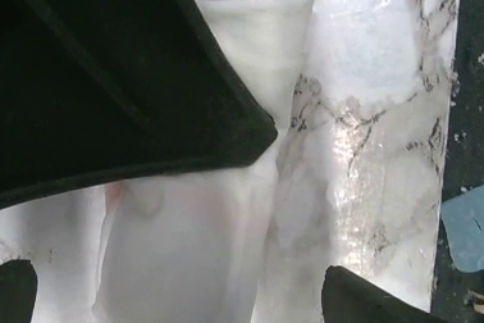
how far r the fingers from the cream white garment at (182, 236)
2 centimeters

